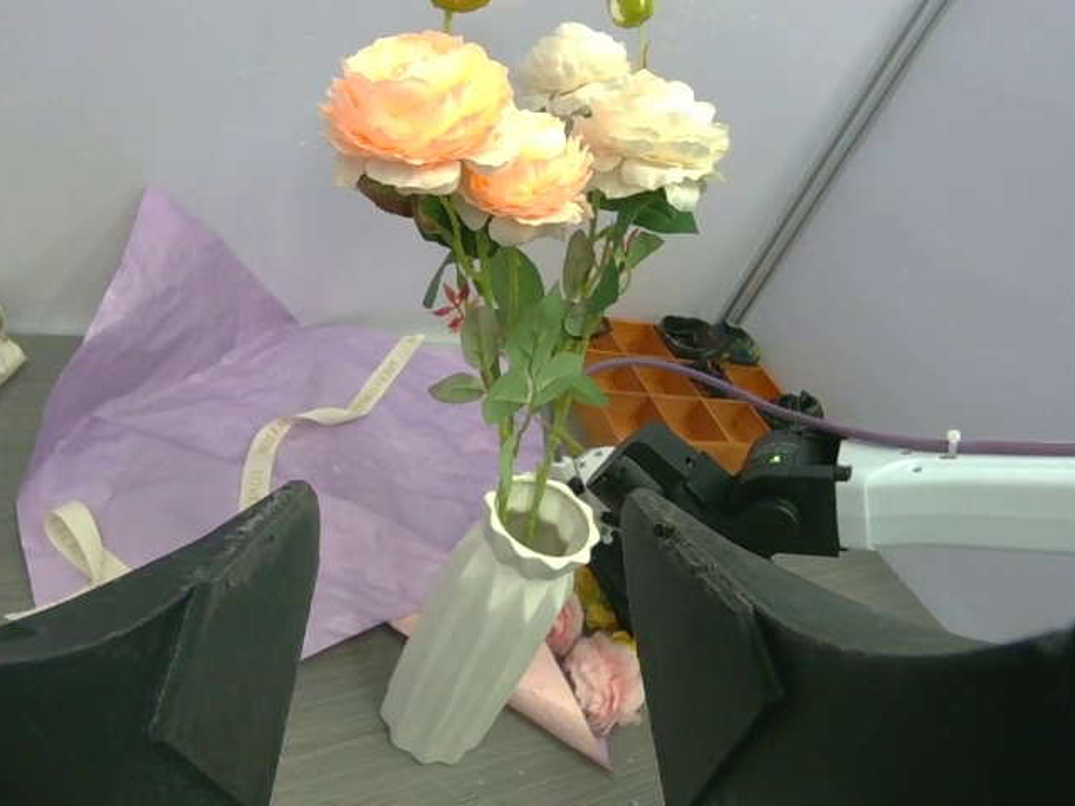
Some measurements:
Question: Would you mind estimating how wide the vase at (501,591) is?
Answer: approximately 7.3 cm

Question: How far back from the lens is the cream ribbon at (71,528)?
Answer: approximately 55.4 cm

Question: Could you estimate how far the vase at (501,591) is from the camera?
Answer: approximately 41.6 cm

